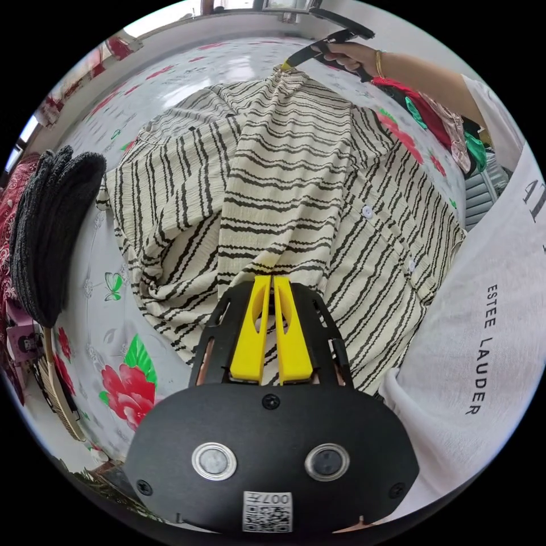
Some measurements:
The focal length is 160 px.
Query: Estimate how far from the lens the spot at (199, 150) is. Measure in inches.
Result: 5.9 in
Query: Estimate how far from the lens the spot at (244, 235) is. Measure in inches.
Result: 5.6 in
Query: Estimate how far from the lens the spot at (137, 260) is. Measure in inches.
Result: 4.9 in
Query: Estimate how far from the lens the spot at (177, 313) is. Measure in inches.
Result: 5.2 in
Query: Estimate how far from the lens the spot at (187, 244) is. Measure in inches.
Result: 5.6 in
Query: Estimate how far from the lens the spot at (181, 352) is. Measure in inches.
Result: 5.6 in
